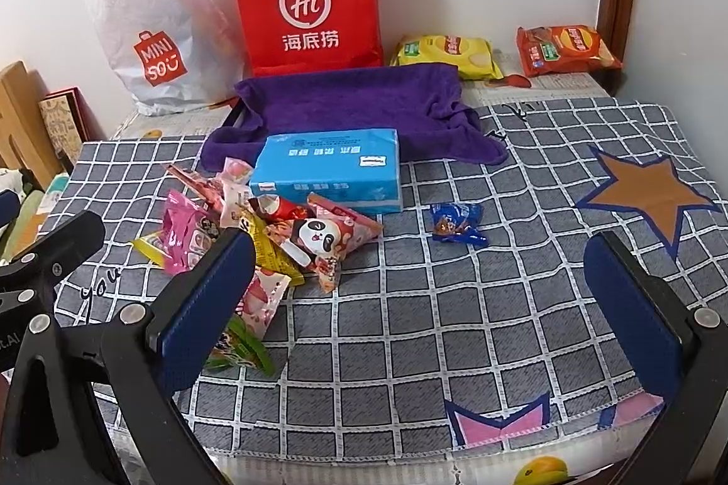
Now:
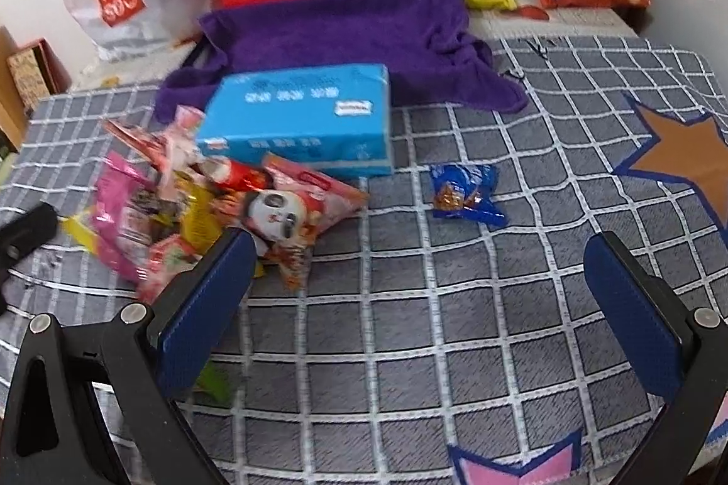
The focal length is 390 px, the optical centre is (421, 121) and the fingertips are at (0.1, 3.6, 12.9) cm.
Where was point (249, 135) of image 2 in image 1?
[294, 180]
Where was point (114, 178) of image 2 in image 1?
[182, 210]
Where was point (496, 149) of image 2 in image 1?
[481, 192]
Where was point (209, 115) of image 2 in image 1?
[258, 166]
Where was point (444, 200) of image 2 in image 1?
[441, 228]
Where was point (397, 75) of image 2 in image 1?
[403, 137]
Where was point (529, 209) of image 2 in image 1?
[505, 234]
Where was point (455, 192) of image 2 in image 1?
[449, 222]
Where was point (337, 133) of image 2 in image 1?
[361, 179]
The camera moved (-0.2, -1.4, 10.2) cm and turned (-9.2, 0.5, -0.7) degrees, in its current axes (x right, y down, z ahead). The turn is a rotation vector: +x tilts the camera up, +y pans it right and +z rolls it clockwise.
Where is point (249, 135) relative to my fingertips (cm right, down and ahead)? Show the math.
Match in image 1: (294, 180)
Lens distortion: too large to triangulate
Depth ≈ 27.4 cm
Right of the camera ≈ -13.0 cm
Down from the camera ≈ 1.0 cm
Offset = (right, down, depth) − fingertips = (-13.0, 1.0, 27.4) − (0.1, 3.6, 12.9) = (-13.1, -2.6, 14.5) cm
Between the fingers? no
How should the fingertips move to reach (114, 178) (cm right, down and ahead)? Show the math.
Match in image 1: (182, 210)
Lens distortion: too large to triangulate
Depth ≈ 22.5 cm
Right of the camera ≈ -23.3 cm
Down from the camera ≈ 4.3 cm
Offset = (right, down, depth) − fingertips = (-23.3, 4.3, 22.5) − (0.1, 3.6, 12.9) = (-23.4, 0.7, 9.6) cm
Between the fingers? no
